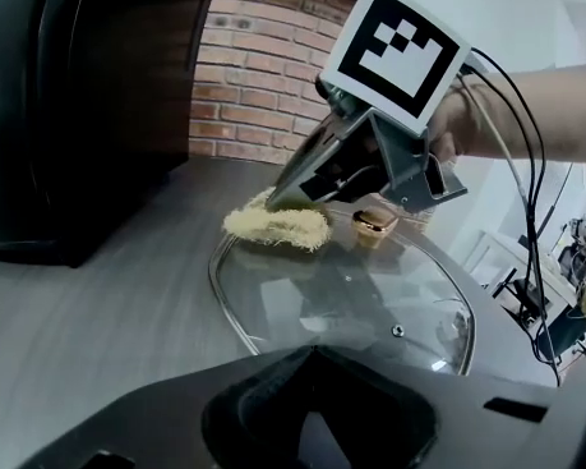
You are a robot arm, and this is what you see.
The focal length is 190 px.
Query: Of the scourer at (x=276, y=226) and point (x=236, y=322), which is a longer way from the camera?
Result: The scourer at (x=276, y=226)
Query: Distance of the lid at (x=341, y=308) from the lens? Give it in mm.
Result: Roughly 162 mm
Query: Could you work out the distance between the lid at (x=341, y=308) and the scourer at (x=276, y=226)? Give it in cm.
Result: Roughly 9.4 cm
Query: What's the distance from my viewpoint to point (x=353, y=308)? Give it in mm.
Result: Roughly 164 mm
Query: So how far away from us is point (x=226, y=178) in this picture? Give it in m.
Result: Roughly 0.443 m
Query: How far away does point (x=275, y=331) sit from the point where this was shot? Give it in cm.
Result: Roughly 13.3 cm
